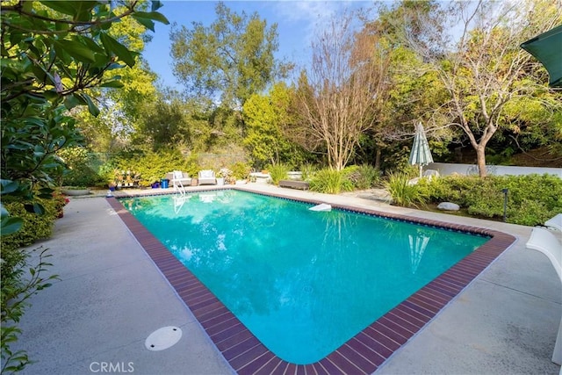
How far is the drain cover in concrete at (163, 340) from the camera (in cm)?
250.6
